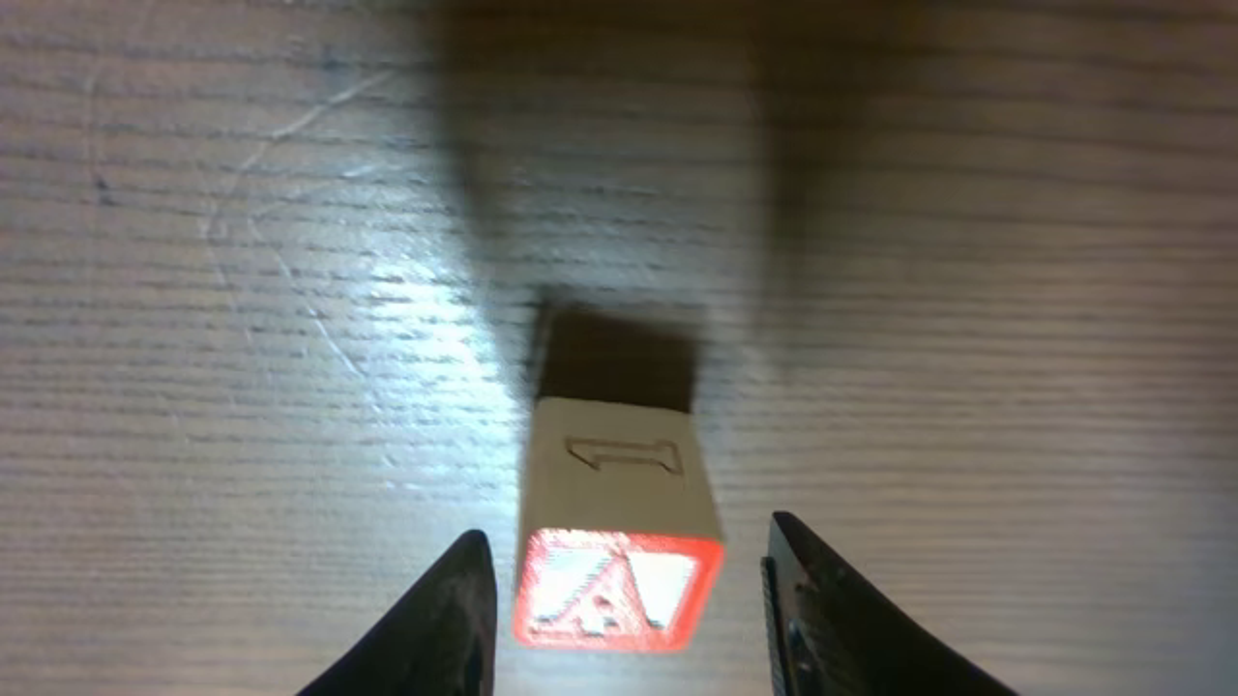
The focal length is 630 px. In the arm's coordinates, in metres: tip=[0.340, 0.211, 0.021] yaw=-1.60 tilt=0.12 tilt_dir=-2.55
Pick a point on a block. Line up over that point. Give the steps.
Block: at (621, 532)
Spot straight below the gripper: (611, 575)
Error right in the picture ≈ 0.002 m
Error up in the picture ≈ 0.008 m
Picture right, in the arm's axes = (cos(yaw), sin(yaw)) = (cos(-1.60), sin(-1.60)) = (-0.029, -1.000)
Picture up, in the arm's axes = (-sin(yaw), cos(yaw)) = (1.000, -0.029)
Move = error right · picture right + error up · picture up = 0.002 · (-0.029, -1.000) + 0.008 · (1.000, -0.029) = (0.008, -0.002) m
Goal = tip + move = (0.340, 0.211) + (0.008, -0.002) = (0.348, 0.209) m
Length of the move = √(0.008² + (-0.002)²) = 0.008 m
Lined up before moving (within 0.02 m)? 0.008 < 0.02, so yes
